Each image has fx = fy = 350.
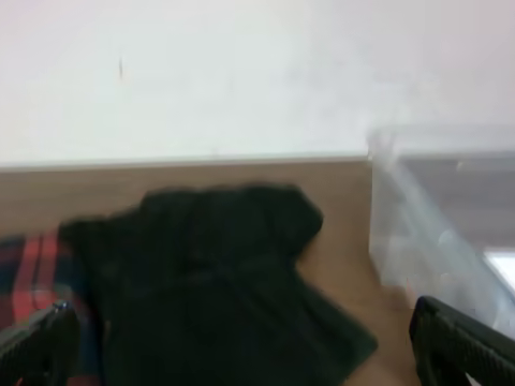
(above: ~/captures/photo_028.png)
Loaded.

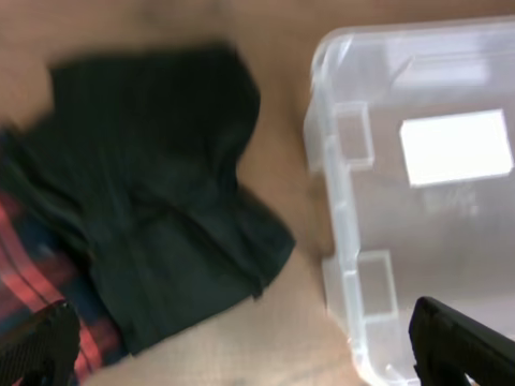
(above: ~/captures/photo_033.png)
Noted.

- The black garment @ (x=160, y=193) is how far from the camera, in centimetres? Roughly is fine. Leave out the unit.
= 34
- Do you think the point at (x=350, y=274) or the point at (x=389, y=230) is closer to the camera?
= point at (x=350, y=274)
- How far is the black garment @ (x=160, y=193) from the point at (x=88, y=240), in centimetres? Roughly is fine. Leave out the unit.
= 9
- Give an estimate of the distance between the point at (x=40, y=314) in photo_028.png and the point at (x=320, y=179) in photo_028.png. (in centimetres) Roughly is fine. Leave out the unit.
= 50
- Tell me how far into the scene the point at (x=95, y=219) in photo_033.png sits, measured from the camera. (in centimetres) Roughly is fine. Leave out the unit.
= 33
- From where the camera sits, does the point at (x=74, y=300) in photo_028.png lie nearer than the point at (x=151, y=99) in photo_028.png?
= Yes
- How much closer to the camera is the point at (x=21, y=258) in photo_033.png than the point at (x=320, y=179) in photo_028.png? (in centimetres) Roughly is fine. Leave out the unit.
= 25
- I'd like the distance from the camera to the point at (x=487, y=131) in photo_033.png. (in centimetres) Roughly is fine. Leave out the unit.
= 43
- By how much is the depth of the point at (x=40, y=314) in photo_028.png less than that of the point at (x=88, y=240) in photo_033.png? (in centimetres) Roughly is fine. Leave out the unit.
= 25
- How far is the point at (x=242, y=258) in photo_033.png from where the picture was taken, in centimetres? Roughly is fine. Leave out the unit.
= 34
